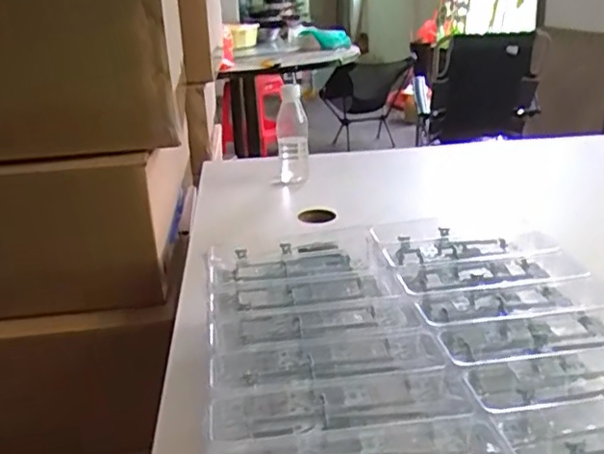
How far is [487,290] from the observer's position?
0.53 metres

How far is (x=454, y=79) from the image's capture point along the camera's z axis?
2.40m

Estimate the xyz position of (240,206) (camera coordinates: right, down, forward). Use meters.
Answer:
(-0.107, -0.036, 1.077)

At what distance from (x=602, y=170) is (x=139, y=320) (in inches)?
38.48

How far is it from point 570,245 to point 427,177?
1.131 ft

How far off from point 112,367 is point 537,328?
0.62 m

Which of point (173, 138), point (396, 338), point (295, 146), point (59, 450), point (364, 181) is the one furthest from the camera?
point (364, 181)

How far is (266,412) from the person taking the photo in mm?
423

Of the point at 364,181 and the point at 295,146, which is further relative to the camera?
the point at 364,181

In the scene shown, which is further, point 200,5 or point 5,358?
point 200,5

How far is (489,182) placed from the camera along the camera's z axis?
1314mm

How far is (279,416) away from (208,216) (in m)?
0.66

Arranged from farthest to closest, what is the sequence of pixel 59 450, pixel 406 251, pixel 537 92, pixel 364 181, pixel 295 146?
pixel 537 92 → pixel 364 181 → pixel 295 146 → pixel 59 450 → pixel 406 251

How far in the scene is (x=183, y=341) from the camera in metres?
0.61

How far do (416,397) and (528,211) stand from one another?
0.99 m

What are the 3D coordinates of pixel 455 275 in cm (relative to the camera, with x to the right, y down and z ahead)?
(14.8, 4.7, 59.2)

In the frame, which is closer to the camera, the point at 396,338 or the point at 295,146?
the point at 396,338

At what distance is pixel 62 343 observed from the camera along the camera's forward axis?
86.7 cm

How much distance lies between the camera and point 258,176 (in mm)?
1117

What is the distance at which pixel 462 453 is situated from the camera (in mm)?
385

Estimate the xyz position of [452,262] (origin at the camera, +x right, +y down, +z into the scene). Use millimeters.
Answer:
(145, 34, 592)

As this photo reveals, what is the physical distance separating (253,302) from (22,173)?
0.43m

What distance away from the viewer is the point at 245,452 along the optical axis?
364 millimetres
